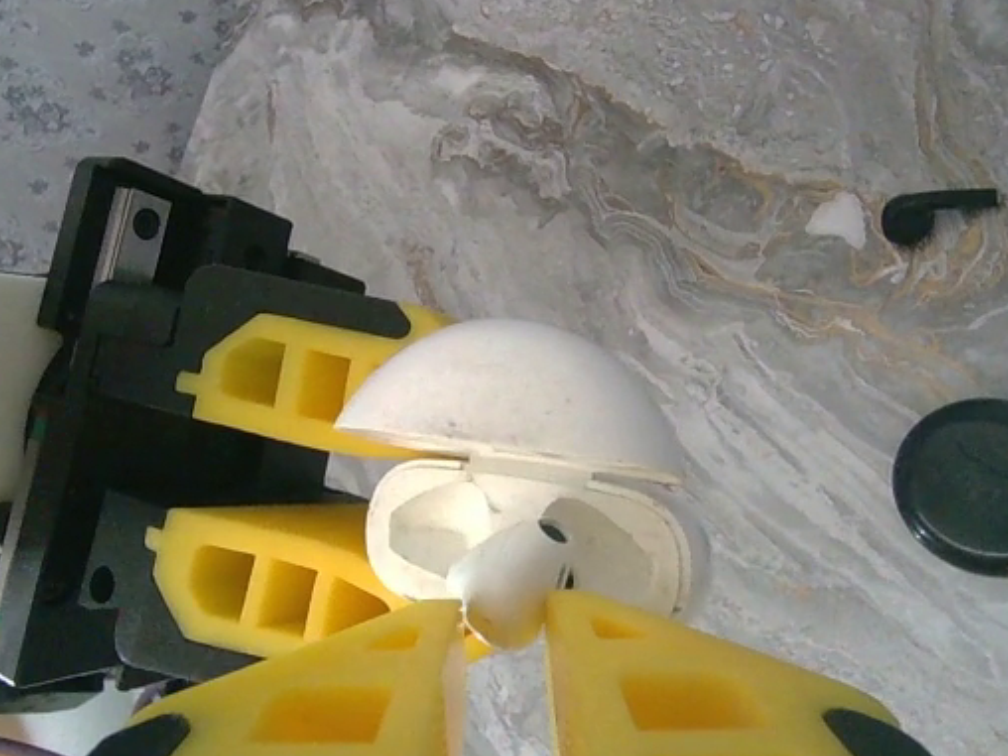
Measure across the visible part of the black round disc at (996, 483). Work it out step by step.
Real size ≈ 4.8 cm
Endpoints: (996, 399), (996, 576)
Size in the image = 576 - 399 = 177 px
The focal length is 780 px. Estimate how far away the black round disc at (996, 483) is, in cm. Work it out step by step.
Distance = focal length · real size / size in the image = 780 · 4.8 / 177 = 21.2 cm
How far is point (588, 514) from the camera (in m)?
0.10
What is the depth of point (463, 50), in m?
0.42
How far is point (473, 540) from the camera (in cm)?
10.6
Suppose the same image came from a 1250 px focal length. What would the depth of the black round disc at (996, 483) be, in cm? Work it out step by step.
Distance = focal length · real size / size in the image = 1250 · 4.8 / 177 = 33.9 cm
